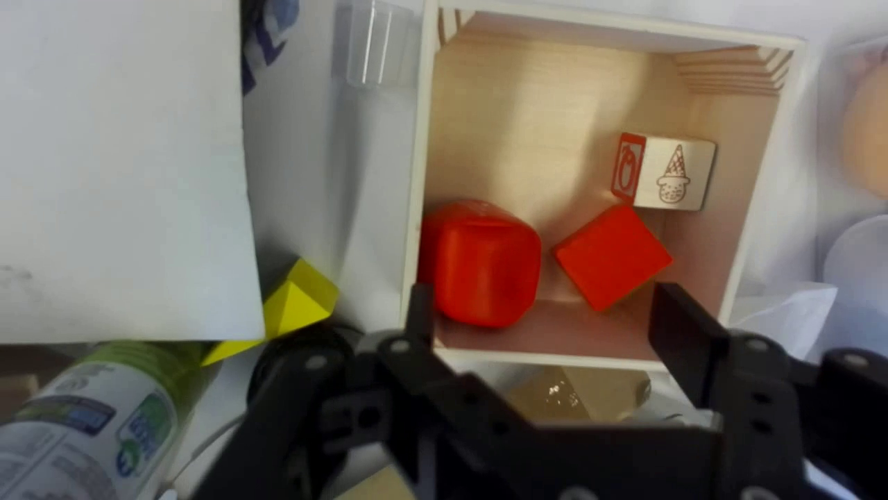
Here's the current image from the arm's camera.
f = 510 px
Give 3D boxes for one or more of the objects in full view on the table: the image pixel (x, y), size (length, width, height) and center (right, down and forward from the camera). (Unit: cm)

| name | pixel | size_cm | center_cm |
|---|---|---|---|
| yellow block | [306, 297] | [6.1, 2.3, 3.1] | [-8.1, 2.5, 23.6] |

